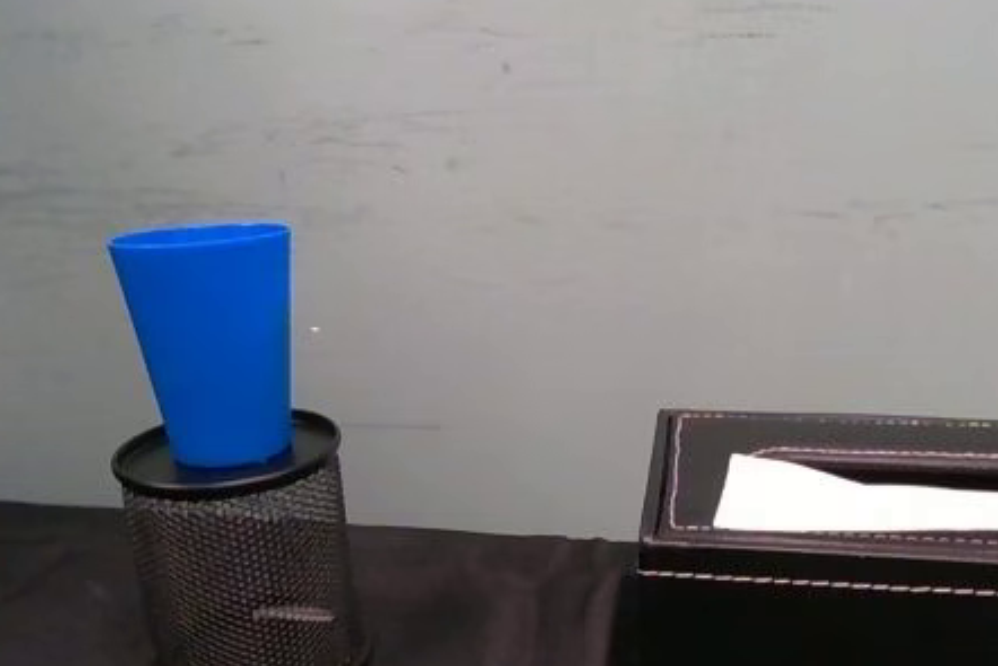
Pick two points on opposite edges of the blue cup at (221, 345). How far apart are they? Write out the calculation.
Physical size ≈ 5.0 cm
Endpoints: (141, 345), (290, 345)
Size in the image = 290 - 141 = 149 px
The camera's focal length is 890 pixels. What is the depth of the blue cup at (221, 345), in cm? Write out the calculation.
Distance = focal length × physical size / size in the image = 890 × 5.0 / 149 = 29.9 cm
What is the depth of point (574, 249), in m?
0.721
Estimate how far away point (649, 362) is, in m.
0.742
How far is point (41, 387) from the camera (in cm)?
85.7
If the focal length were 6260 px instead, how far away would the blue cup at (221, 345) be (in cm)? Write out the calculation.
Distance = focal length × physical size / size in the image = 6260 × 5.0 / 149 = 210.1 cm
